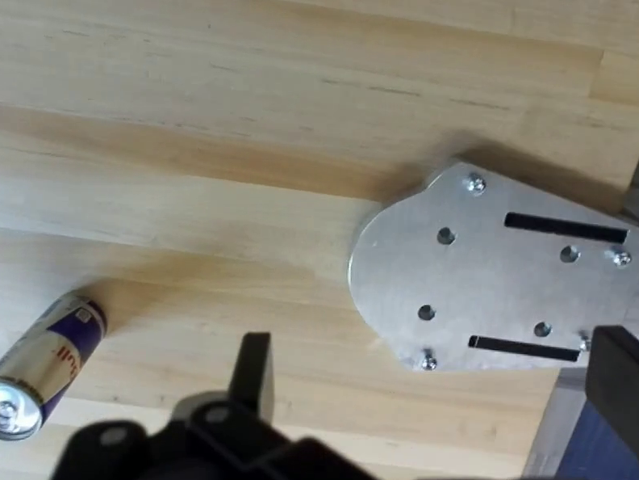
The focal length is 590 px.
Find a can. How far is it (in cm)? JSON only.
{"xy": [18, 393], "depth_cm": 40.2}
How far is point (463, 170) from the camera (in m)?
0.444
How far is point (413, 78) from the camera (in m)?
0.435
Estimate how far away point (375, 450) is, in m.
0.585
